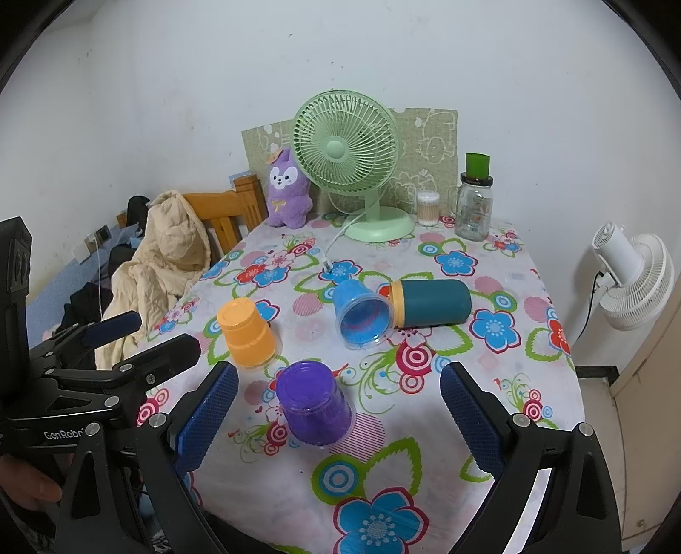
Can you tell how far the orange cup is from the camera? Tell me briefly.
The scene depth at the orange cup is 30.1 cm.

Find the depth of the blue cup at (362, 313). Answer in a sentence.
The range from the camera to the blue cup at (362, 313) is 36.3 cm.

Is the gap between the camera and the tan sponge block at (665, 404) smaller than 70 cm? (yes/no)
No tan sponge block in view, so I can't say.

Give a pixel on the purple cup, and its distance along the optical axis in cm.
(313, 404), 19.7 cm

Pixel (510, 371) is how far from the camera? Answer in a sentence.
From the viewpoint of this photo, pixel (510, 371) is 26.4 cm away.

